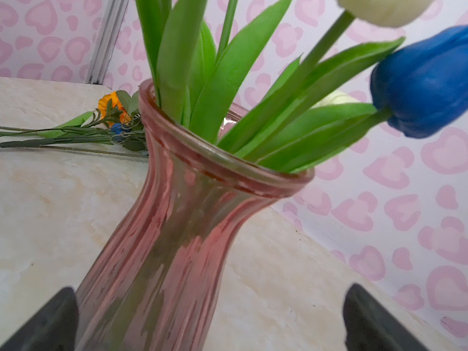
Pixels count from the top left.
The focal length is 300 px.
**Question:** If only the right half of the picture were kept, would the vase be cropped out?
**Answer:** yes

**Question:** Suppose the vase gets nudged to the left in the picture; would it end up more centred?
**Answer:** no

